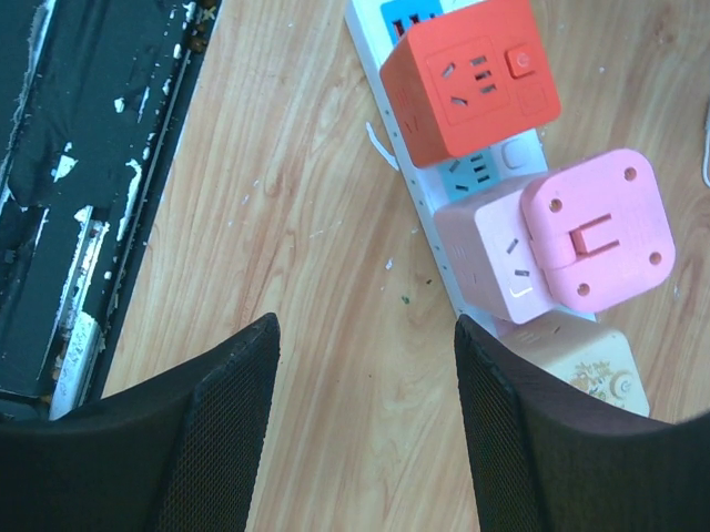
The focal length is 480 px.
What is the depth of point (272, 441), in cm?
29.3
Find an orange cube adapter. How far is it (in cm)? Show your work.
Position in the image: (466, 77)
Edges: (391, 106), (545, 54)
Size in the image = √((545 − 391)² + (106 − 54)²) = 163 px
Actual size ≈ 7.6 cm
Distance = focal length × actual size / size in the image = 480 × 7.6 / 163 = 22.4 cm
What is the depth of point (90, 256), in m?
0.261
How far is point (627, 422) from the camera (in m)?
0.067
